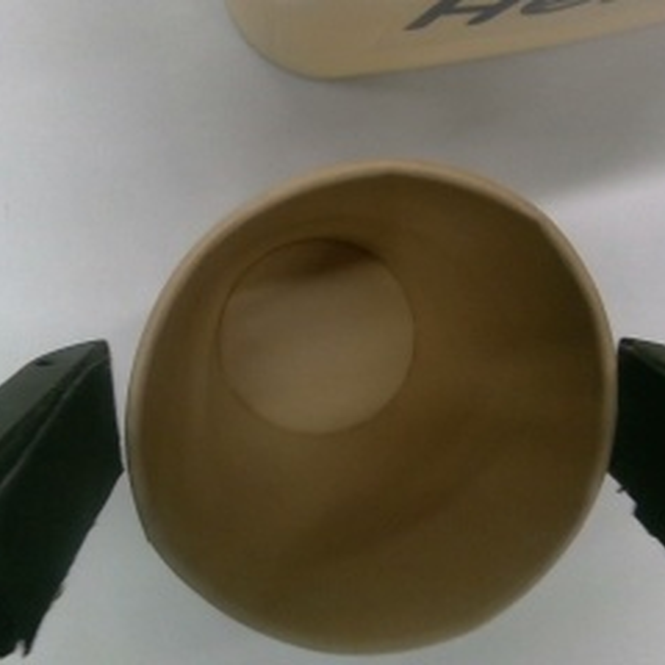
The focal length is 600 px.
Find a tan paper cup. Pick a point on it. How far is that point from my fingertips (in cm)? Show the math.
Where the fingertips would meet: at (353, 372), depth ≈ 11.4 cm
Tan paper cup: at (367, 403), depth ≈ 16.4 cm
Ahead = object depth - fingertip depth = 16.4 - 11.4 = 5.0 cm
Right of the fingertips ≈ 0.8 cm
Down from the fingertips ≈ 1.2 cm
Distance = sqrt(ahead^2 + right^2 + down^2) = sqrt(5.0^2 + 0.8^2 + 1.2^2) = 5.2 cm
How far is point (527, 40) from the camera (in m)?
0.15
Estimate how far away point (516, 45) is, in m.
0.15
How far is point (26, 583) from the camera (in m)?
0.07
